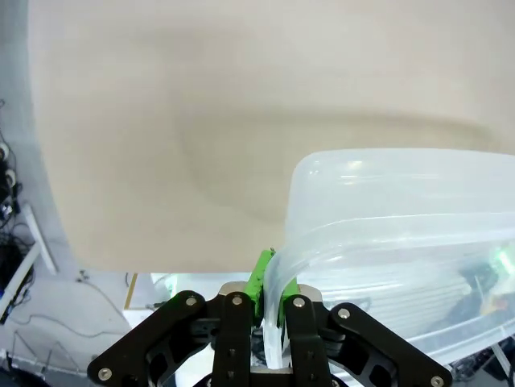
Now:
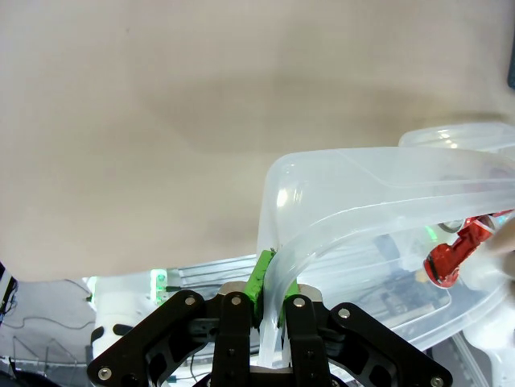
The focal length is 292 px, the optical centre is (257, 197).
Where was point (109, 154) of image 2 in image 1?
[319, 107]
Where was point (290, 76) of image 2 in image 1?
[488, 79]
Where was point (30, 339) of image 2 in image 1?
[34, 337]
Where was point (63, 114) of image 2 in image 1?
[279, 38]
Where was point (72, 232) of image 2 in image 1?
[215, 206]
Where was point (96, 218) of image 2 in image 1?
[260, 191]
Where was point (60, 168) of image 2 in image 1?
[242, 110]
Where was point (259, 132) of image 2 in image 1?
[459, 124]
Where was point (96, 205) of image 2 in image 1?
[271, 171]
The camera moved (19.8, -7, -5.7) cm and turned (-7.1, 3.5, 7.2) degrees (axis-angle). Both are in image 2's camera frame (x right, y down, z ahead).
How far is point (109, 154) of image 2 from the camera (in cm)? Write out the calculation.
Match in image 1: (319, 107)
Lens distortion: too large to triangulate
Depth by eye: about 30.3 cm
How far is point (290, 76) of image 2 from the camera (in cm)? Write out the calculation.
Match in image 1: (488, 79)
Lens distortion: too large to triangulate
Depth by eye: about 29.4 cm
